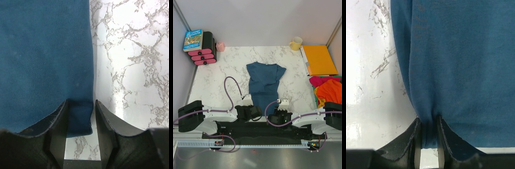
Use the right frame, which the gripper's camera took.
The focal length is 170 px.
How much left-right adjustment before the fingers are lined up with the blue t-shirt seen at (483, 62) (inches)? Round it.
From here, 2in right.
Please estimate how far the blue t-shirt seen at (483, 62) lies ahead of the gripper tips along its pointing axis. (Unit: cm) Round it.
The blue t-shirt seen at (483, 62) is 4cm ahead.
